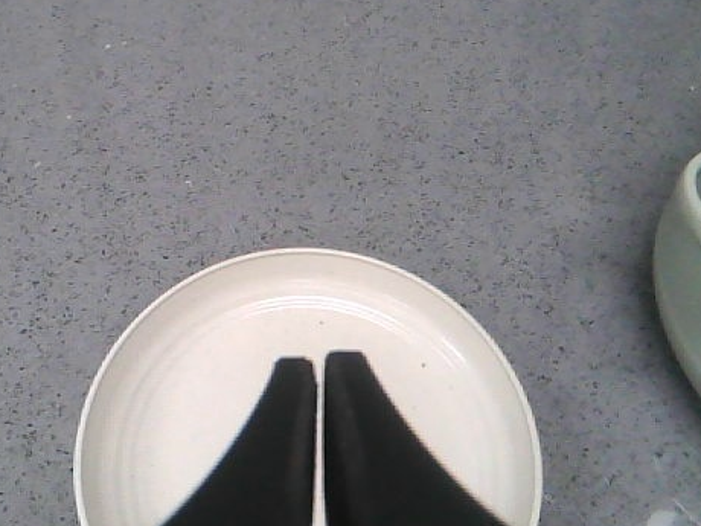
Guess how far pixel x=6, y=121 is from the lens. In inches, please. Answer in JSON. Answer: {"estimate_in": 18.2}
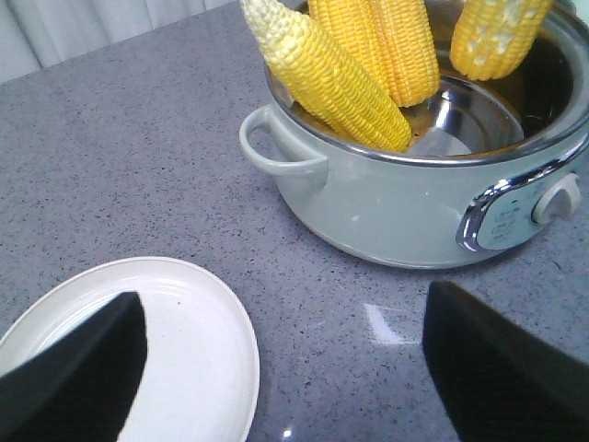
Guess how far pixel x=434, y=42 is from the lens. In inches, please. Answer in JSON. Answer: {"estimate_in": 16.9}
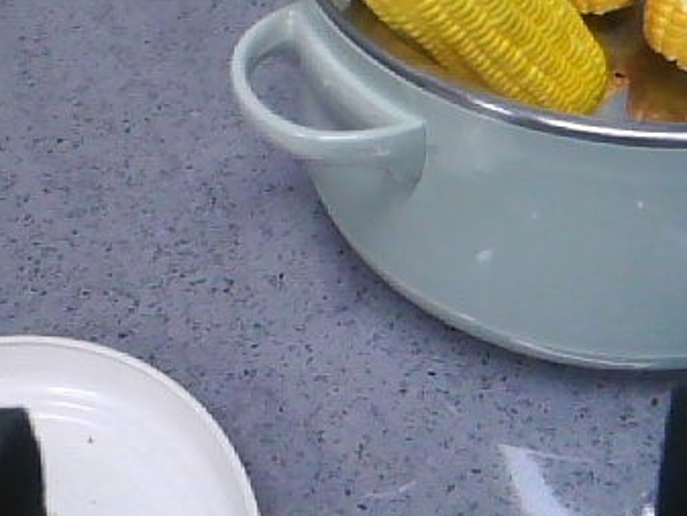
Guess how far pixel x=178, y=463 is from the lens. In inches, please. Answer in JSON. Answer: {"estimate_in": 13.8}
